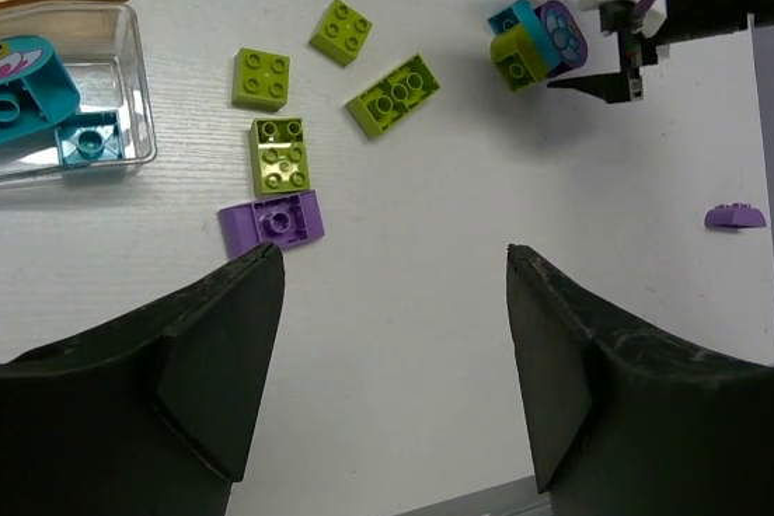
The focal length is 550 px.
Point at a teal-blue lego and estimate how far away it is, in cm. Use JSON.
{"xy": [25, 91], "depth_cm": 26.7}
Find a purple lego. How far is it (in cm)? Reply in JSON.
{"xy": [288, 220], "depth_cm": 34.9}
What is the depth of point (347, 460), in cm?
37.1
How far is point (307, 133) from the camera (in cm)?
38.1
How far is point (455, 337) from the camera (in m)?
0.423
